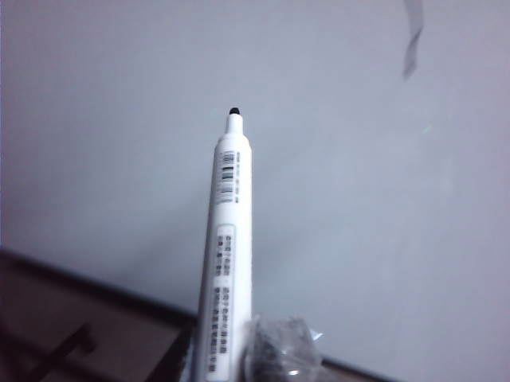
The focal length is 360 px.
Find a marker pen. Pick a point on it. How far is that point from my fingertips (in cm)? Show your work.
Where the fingertips would meet: pixel (225, 330), depth ~ 9.6 cm
Marker pen: pixel (225, 292), depth ~ 9.6 cm
Forward = object depth - fingertip depth = 9.6 - 9.6 = 0.0 cm
Right of the fingertips ~ 0.0 cm
Down from the fingertips ~ -1.0 cm
Distance = sqrt(forward**2 + right**2 + down**2) = sqrt(0.0**2 + 0.0**2 + (-1.0)**2) = 1.0 cm
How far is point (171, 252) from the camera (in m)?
0.575
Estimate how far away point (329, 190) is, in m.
0.411
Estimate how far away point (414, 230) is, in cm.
38.9
